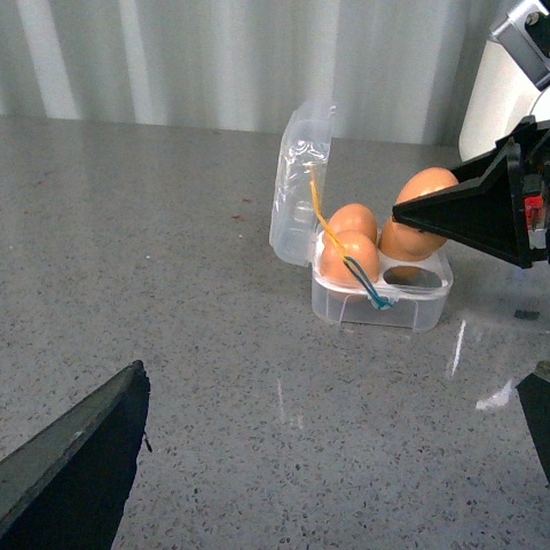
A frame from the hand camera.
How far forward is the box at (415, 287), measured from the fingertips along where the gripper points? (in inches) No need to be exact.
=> 8 in from the fingertips.
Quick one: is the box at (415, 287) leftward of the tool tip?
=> nope
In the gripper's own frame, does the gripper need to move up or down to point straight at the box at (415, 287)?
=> Shift down.
